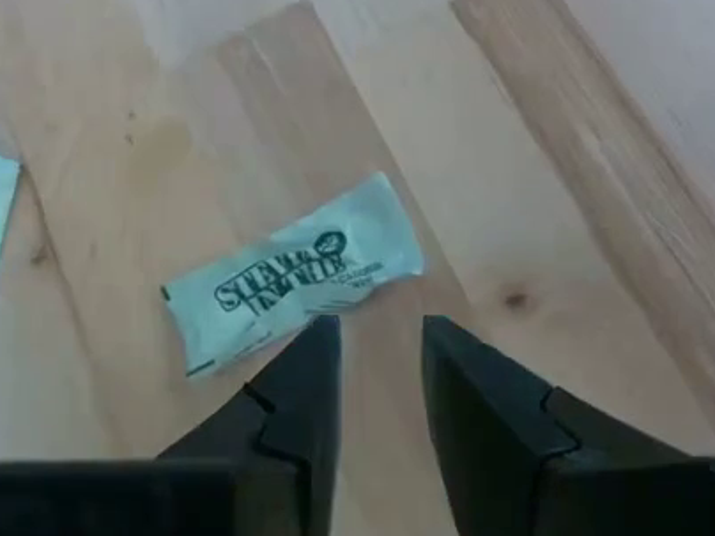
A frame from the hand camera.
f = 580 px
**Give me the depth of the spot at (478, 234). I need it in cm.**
approx. 13.5 centimetres

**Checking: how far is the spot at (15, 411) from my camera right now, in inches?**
approx. 5.6 inches

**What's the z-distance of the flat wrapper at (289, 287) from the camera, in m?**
approx. 0.137 metres

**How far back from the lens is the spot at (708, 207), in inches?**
approx. 5.1 inches

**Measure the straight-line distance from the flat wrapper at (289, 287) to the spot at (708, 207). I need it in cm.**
approx. 9.6 centimetres

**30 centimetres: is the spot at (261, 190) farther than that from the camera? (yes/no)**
no

